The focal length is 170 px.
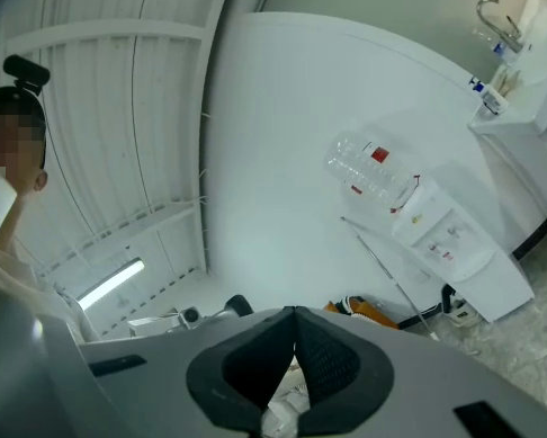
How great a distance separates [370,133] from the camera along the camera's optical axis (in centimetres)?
79.2

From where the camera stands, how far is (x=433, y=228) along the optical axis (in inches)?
20.40

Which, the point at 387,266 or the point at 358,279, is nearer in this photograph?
the point at 387,266

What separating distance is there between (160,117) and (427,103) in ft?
6.806

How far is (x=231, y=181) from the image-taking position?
1791mm

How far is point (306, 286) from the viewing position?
1.688 metres

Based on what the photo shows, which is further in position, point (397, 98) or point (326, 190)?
point (326, 190)

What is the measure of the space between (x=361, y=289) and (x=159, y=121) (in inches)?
95.61

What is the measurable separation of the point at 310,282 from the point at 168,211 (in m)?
1.941

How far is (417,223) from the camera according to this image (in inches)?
22.00

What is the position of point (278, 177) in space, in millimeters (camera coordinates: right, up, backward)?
(38, 335, -1355)

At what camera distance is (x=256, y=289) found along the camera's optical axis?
252.0 centimetres

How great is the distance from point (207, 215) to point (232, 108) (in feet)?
5.184

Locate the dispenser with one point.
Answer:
(456, 243)

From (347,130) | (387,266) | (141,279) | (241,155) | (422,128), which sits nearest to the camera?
(422,128)

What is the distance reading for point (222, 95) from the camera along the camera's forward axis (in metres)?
1.389

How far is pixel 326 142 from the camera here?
0.984 metres

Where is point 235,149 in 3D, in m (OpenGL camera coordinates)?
(-0.362, 0.655, -1.552)
